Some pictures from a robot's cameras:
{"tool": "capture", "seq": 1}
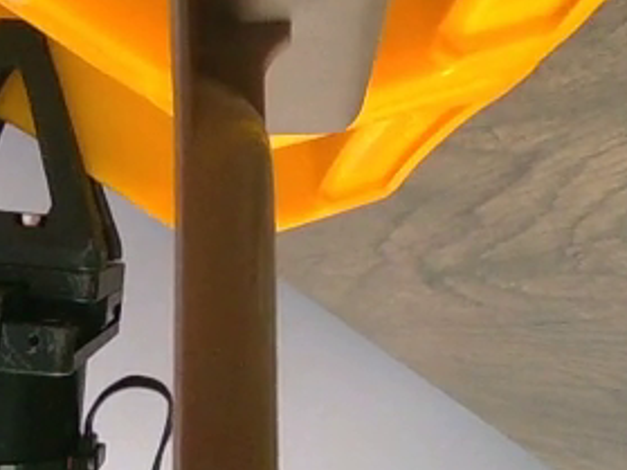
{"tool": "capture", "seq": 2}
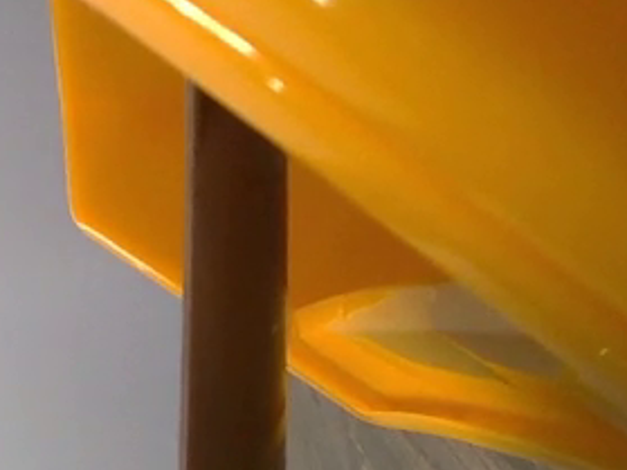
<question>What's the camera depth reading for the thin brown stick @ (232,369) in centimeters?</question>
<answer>roughly 7.9 cm</answer>
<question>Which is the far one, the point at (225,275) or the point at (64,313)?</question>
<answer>the point at (64,313)</answer>
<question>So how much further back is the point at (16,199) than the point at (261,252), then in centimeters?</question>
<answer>roughly 47.4 cm</answer>
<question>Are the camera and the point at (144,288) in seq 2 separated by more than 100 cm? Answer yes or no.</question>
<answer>no</answer>
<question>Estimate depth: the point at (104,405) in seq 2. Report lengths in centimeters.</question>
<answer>roughly 63.0 cm</answer>
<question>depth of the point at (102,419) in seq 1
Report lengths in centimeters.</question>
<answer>roughly 66.2 cm</answer>
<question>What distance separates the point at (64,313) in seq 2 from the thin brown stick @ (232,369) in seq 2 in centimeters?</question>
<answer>roughly 54.3 cm</answer>
